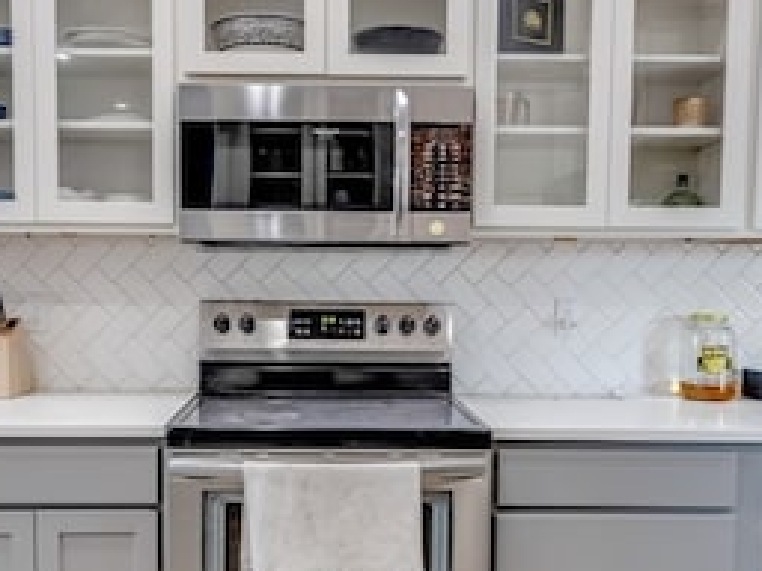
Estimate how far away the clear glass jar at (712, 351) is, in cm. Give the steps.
Opposite edges: (708, 311), (708, 402)
True span: about 27.4 cm
Span in the image = 402 - 311 = 91 px
Focal length: about 900 px
Distance = focal length * true span / span in the image = 900 * 27.4 / 91 = 271.0 cm
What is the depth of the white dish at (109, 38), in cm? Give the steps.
Opposite edges: (57, 35), (150, 37)
True span: about 25.9 cm
Span in the image = sqrt((150 - 57)^2 + (37 - 35)^2) = 93 px
Distance = focal length * true span / span in the image = 900 * 25.9 / 93 = 250.6 cm
